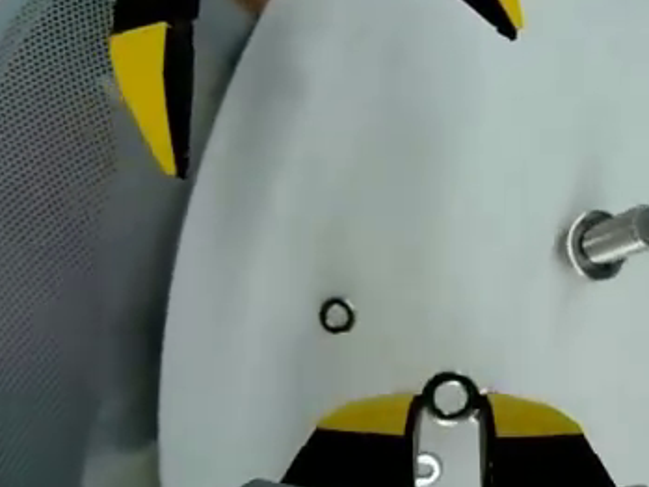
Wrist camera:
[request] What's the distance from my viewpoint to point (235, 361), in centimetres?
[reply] 21.7 cm
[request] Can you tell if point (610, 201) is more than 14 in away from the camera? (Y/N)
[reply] N
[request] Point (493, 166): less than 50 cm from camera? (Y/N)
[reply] Y
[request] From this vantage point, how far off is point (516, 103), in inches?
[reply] 7.8 in
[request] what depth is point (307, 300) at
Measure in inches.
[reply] 8.3 in
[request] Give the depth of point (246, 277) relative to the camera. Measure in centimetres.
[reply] 22.2 cm
